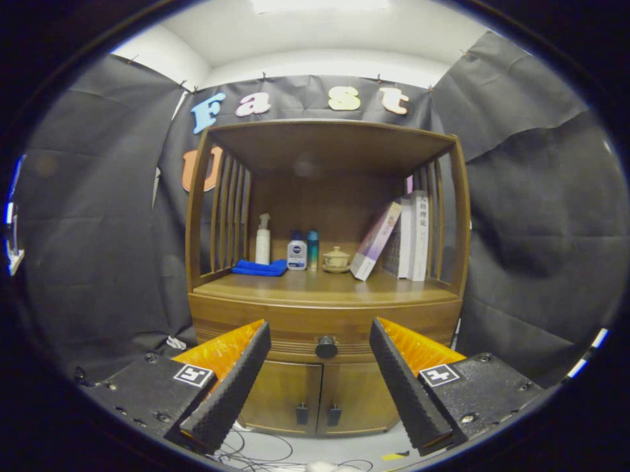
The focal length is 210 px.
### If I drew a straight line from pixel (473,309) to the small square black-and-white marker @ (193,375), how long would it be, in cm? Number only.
112.8

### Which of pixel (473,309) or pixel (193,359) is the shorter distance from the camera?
pixel (193,359)

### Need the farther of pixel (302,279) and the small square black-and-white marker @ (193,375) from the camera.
pixel (302,279)

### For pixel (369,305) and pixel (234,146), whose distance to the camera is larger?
pixel (234,146)

